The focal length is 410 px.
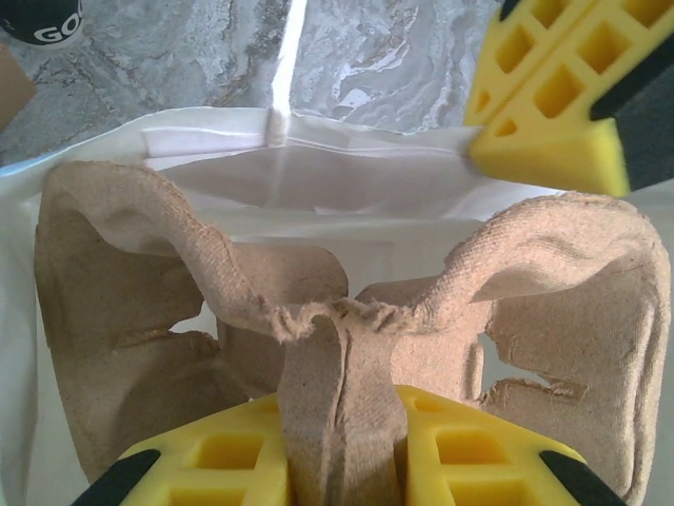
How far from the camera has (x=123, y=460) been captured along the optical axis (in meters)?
0.061

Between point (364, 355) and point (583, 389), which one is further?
point (583, 389)

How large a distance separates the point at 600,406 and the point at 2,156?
1.391ft

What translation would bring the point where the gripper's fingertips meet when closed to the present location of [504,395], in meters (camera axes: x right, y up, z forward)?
(0.050, -0.009, 0.035)

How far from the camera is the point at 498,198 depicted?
0.473 ft

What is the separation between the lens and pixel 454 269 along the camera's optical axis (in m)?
0.062

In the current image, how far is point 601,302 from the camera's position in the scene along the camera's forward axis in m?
0.111

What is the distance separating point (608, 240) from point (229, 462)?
0.084 meters

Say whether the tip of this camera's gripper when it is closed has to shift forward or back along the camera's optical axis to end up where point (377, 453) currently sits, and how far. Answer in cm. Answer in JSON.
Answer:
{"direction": "back", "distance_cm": 3.5}

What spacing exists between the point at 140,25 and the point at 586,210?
43.5cm

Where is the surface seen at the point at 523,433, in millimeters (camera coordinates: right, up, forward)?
(30, -30, 67)

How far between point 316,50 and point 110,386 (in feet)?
1.357

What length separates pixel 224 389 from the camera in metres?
0.115

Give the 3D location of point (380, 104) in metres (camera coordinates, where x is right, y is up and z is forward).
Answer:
(0.042, 0.160, 0.444)

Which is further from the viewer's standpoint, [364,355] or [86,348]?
[86,348]

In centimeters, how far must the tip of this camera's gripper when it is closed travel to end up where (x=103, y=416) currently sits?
6.2

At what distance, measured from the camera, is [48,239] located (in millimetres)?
86

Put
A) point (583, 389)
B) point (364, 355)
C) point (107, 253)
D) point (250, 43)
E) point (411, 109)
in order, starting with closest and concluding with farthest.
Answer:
point (364, 355) → point (107, 253) → point (583, 389) → point (250, 43) → point (411, 109)

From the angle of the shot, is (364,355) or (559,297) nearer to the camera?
(364,355)

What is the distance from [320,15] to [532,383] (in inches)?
17.35

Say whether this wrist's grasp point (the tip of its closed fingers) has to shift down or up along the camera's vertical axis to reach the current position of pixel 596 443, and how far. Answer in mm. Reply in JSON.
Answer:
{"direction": "down", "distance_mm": 18}

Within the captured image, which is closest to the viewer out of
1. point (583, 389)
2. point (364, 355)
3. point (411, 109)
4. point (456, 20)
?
point (364, 355)

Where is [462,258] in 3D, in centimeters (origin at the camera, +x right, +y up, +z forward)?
(1.8, -0.1, 6.3)

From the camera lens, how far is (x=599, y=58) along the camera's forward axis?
0.091m

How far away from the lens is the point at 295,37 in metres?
0.428

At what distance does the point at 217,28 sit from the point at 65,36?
0.428 feet

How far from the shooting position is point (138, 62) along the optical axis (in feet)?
1.229
